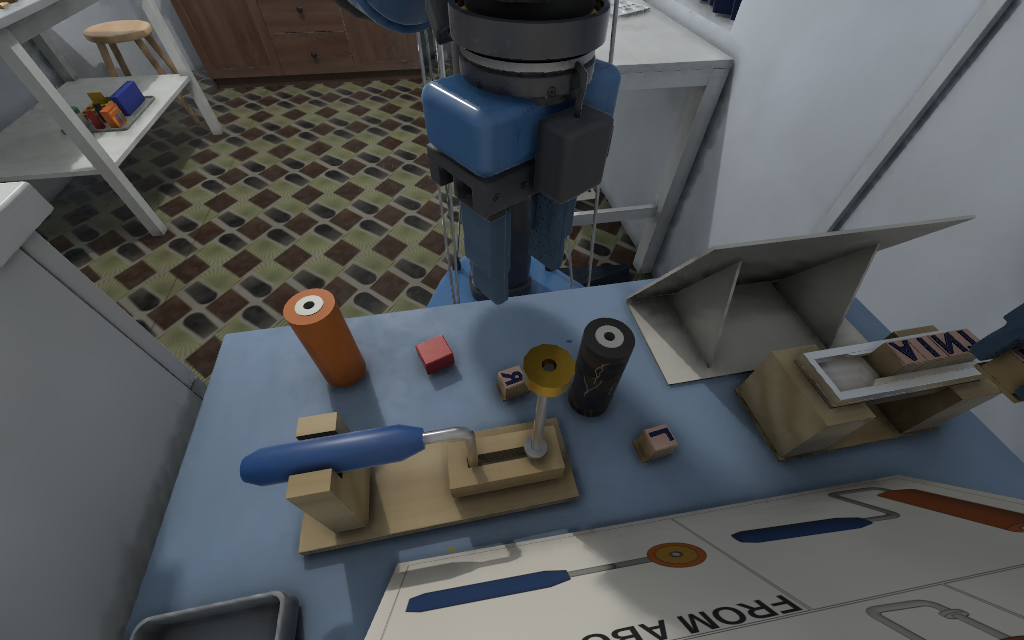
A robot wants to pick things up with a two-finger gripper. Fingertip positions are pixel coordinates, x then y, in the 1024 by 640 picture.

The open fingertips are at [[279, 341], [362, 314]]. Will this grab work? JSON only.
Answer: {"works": true}

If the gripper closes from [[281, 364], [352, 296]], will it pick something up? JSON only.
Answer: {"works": true}

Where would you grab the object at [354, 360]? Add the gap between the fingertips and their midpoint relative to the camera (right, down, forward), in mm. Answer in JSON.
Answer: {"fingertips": [[286, 345], [355, 313]], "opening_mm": 61, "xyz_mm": [-166, 8, 347]}

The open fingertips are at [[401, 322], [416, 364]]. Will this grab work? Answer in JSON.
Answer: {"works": false, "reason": "finger_hits_object"}

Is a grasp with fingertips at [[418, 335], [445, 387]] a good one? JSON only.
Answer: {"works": true}

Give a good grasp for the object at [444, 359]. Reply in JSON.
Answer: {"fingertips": [[412, 368], [458, 348]]}

